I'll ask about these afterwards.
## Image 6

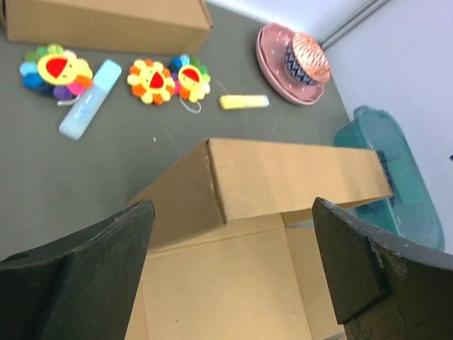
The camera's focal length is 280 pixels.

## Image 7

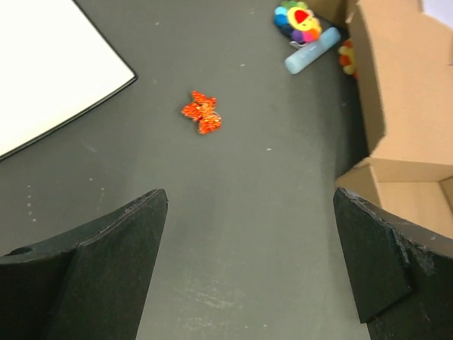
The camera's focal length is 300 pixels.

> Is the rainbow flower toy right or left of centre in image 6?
Left.
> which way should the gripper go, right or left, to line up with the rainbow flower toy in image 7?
Right.
